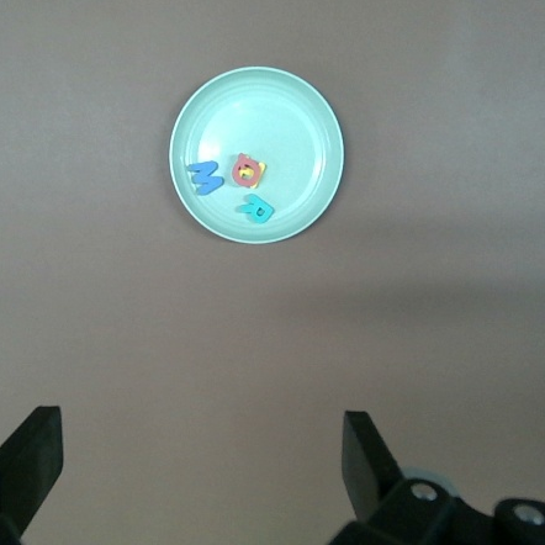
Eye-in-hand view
Operator: For a two-finger grasp, how wide is the pale green plate, in cm? Round it.
Robot: 20 centimetres
Operator: I want to know how far the pale green plate at (291,115) is from the teal letter at (257,210). In cm, please. Round it.
Robot: 12 centimetres
